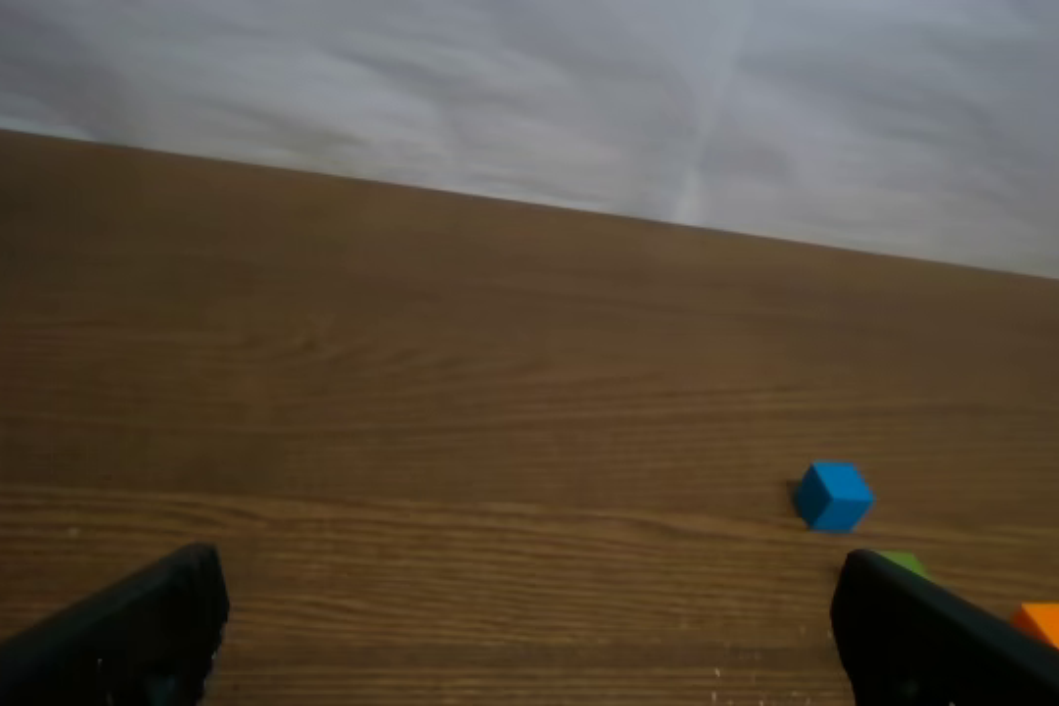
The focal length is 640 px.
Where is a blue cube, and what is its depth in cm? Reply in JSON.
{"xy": [834, 499], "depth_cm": 33.8}
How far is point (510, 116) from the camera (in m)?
0.587
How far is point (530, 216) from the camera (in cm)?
61.1
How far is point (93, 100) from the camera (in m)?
0.541
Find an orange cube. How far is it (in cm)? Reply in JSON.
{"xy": [1056, 624], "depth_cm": 23.3}
